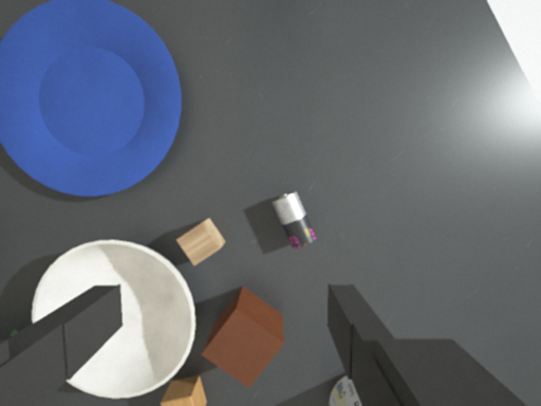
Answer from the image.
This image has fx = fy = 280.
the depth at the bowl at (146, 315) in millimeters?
290
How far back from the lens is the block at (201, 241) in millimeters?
257
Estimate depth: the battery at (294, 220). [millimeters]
259
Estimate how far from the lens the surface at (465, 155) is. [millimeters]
278
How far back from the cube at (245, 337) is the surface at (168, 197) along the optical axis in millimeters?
43
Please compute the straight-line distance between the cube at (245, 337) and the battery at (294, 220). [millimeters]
112
